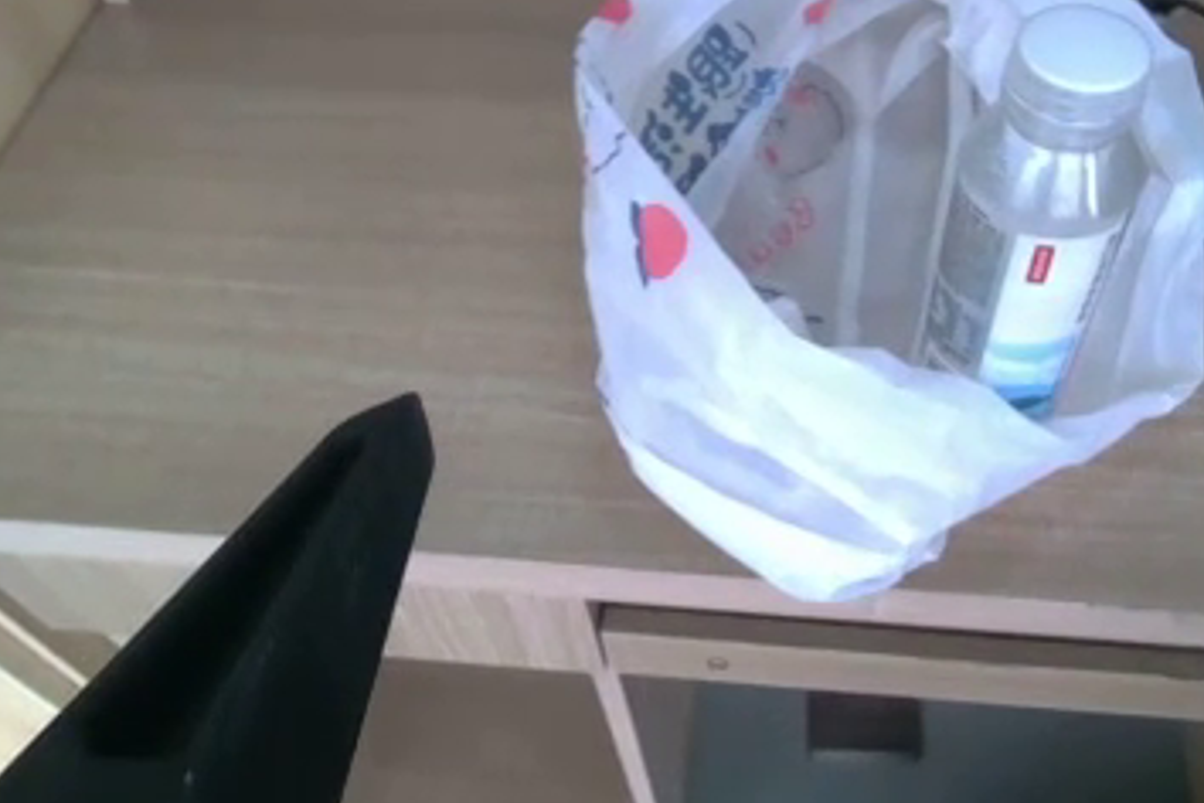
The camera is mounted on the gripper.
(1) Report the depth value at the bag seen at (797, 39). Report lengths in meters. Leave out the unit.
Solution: 0.530
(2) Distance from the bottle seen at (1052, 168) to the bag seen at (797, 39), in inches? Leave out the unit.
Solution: 10.1
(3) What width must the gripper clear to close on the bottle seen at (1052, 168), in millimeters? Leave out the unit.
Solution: 53
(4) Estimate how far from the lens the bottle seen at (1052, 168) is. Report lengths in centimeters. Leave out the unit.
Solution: 31.4
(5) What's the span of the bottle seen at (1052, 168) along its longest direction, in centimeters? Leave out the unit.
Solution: 11.9
